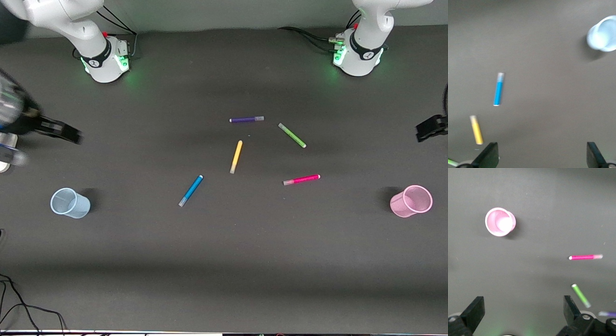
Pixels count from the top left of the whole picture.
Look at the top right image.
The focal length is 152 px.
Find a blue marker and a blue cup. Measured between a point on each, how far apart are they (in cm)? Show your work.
Blue marker: pixel (498, 89), depth ≈ 57.0 cm
Blue cup: pixel (607, 33), depth ≈ 49.7 cm
Difference in the image plane ≈ 42.6 cm
Depth difference = 57.0 − 49.7 = 7.3 cm
Total distance = √(difference in the image plane² + depth difference²) = √(42.6² + 7.3²) = 43.2 cm
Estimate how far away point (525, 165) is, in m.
0.685
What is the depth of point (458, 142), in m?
0.653
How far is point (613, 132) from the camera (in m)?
0.627
